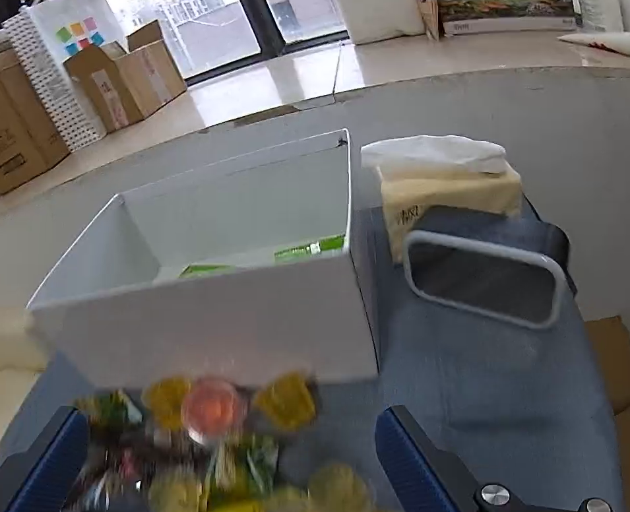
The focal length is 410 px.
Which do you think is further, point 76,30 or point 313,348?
point 76,30

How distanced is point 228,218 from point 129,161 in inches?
9.34

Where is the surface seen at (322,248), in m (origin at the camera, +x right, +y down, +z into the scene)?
(0.008, -0.008, 0.425)

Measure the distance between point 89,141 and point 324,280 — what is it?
0.844 m

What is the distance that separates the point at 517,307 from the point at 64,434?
0.303 meters

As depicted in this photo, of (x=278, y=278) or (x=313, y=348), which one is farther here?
(x=313, y=348)

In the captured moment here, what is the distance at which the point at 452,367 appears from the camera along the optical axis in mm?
284

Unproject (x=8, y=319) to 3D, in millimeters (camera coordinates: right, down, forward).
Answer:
(-754, 144, 788)

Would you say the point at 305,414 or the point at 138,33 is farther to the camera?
the point at 138,33

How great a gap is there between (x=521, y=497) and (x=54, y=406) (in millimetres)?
437

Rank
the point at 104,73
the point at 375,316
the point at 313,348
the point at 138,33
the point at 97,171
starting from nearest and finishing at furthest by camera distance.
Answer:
1. the point at 313,348
2. the point at 375,316
3. the point at 97,171
4. the point at 104,73
5. the point at 138,33

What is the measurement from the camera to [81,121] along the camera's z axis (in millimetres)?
799

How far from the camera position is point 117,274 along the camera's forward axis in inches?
16.78

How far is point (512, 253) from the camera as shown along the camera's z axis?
26.7cm

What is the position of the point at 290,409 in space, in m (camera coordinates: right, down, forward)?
(-0.015, 0.107, 0.270)

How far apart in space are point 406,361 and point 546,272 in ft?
0.414

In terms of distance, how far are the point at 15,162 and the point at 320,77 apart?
739 mm

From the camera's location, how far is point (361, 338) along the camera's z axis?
27.0cm

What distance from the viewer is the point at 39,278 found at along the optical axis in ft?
2.492

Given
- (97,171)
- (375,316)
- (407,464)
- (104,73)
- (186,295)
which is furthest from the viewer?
(104,73)

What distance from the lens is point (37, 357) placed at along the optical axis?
2.585ft

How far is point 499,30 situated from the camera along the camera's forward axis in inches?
25.08

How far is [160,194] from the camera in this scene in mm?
448
